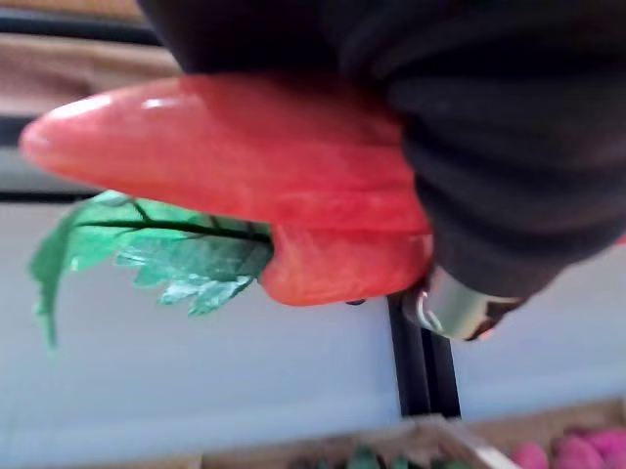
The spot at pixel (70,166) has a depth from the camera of 8 cm.
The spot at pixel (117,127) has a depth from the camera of 8 cm.
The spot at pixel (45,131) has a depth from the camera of 8 cm.
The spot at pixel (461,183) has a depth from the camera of 6 cm.
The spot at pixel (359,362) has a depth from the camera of 72 cm.
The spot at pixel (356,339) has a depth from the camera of 73 cm.
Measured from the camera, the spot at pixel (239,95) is 8 cm away.
